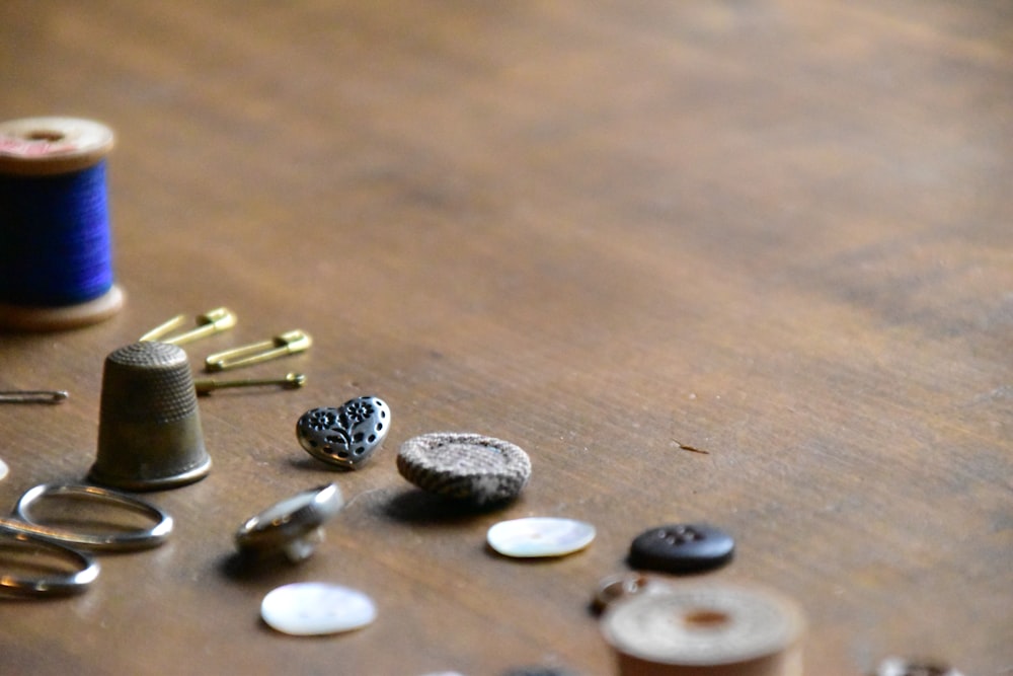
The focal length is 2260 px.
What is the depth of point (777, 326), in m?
0.41
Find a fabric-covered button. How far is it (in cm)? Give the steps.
Location: (465, 466)
Edge pixels: (397, 457), (530, 475)
Span in pixels = sqrt((530 - 397)^2 + (475 - 457)^2) = 134 px
Actual span: about 2.0 cm
Depth = focal length * actual span / span in pixels = 2260 * 2.0 / 134 = 33.7 cm
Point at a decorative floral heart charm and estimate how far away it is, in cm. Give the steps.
Location: (344, 431)
Edge pixels: (299, 443), (389, 420)
Span in pixels = sqrt((389 - 299)^2 + (443 - 420)^2) = 93 px
Actual span: about 1.5 cm
Depth = focal length * actual span / span in pixels = 2260 * 1.5 / 93 = 36.5 cm
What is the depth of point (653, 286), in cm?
43.9
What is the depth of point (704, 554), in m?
0.33
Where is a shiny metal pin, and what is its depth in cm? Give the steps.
Location: (250, 383)
Edge pixels: (193, 386), (305, 380)
Span in pixels = sqrt((305 - 193)^2 + (386 - 380)^2) = 112 px
Actual span: about 1.9 cm
Depth = focal length * actual span / span in pixels = 2260 * 1.9 / 112 = 38.3 cm
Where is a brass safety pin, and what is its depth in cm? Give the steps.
Location: (259, 351)
Edge pixels: (204, 365), (310, 338)
Span in pixels = sqrt((310 - 204)^2 + (365 - 338)^2) = 109 px
Actual span: about 2.0 cm
Depth = focal length * actual span / span in pixels = 2260 * 2.0 / 109 = 41.5 cm
